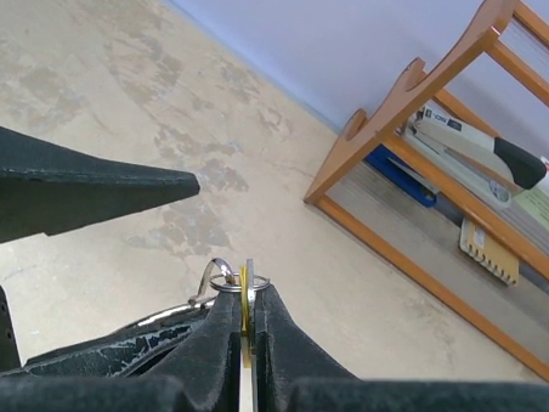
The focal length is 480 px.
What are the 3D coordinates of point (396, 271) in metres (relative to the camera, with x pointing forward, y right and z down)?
(0.638, 0.162, 0.088)

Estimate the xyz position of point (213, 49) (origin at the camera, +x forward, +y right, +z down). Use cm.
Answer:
(69.1, -8.8, -22.1)

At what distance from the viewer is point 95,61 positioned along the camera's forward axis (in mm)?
588

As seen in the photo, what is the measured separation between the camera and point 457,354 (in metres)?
0.615

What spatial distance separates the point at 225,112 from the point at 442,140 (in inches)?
11.01

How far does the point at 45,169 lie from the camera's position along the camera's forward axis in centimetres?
13.2

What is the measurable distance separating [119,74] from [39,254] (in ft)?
0.846

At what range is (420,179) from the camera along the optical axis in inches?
27.90

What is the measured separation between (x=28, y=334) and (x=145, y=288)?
116mm

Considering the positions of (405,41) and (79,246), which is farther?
(405,41)

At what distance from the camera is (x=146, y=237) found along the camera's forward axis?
1.650 feet

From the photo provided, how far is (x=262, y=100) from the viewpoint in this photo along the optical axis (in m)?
0.685

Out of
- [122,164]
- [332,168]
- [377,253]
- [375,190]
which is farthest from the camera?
[375,190]

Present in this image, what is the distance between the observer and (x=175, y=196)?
175 millimetres

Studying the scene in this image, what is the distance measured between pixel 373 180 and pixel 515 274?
0.262 metres

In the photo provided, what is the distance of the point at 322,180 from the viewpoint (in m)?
0.587

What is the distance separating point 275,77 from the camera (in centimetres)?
72.3

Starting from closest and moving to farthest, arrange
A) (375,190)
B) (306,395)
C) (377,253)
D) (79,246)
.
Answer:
(306,395) < (79,246) < (377,253) < (375,190)

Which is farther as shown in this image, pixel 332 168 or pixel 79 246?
pixel 332 168

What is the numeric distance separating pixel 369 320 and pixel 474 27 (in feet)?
1.096

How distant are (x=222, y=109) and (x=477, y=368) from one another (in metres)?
0.477

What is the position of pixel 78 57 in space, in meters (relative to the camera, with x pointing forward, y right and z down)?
(0.580, -0.238, -0.179)

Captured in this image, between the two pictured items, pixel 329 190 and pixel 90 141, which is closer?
pixel 90 141
